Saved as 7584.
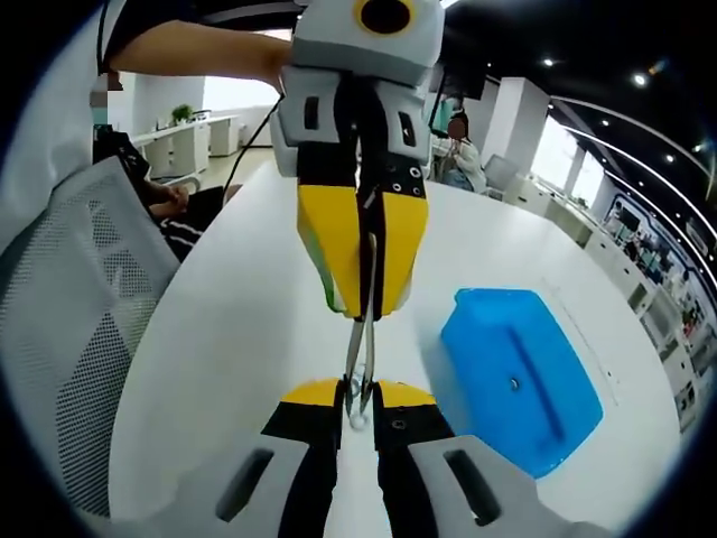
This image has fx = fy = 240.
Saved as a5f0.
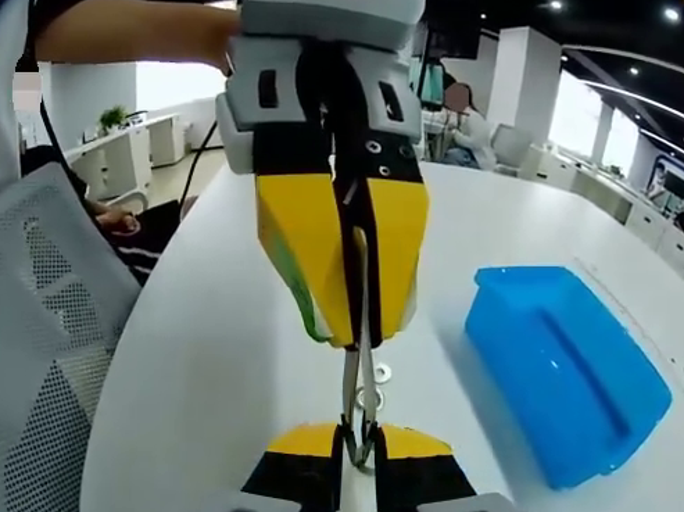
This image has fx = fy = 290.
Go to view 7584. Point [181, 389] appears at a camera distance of 12.3 cm.
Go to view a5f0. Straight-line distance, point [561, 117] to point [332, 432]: 549.9 cm.
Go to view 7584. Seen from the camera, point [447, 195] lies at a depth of 60.2 cm.
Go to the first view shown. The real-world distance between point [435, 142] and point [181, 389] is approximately 238.9 cm.
